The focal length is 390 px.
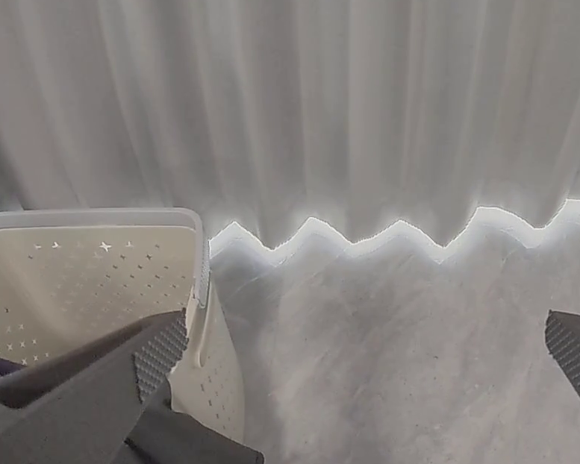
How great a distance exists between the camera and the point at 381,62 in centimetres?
60.1

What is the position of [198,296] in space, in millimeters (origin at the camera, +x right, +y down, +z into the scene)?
(-92, 67, 404)

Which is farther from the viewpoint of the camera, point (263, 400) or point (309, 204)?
point (309, 204)

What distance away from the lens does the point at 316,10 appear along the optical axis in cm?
58.8

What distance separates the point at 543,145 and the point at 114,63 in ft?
3.02

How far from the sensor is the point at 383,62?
60.1cm

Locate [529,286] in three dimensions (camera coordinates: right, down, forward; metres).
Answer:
(0.497, 0.141, 0.747)

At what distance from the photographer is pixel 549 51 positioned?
566 millimetres

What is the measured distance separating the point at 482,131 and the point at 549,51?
20.5 cm

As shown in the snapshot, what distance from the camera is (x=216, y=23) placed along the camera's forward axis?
613 mm

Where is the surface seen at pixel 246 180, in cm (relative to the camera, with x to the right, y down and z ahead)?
(-9.0, -10.4, 80.3)

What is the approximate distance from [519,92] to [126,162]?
2.878ft

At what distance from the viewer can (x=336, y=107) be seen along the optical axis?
69.6 centimetres

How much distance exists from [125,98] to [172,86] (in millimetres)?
180

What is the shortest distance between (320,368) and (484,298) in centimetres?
35.5

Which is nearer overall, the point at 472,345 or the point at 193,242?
the point at 193,242

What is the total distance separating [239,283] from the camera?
87.6cm

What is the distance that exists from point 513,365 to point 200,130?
73.7 centimetres

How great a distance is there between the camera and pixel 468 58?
1.823 ft

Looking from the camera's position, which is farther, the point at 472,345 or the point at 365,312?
the point at 365,312

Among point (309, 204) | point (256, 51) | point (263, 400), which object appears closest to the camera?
point (256, 51)

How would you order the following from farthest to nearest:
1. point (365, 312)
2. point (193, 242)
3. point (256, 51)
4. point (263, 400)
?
point (365, 312)
point (263, 400)
point (256, 51)
point (193, 242)

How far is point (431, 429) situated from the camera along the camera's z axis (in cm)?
59.4
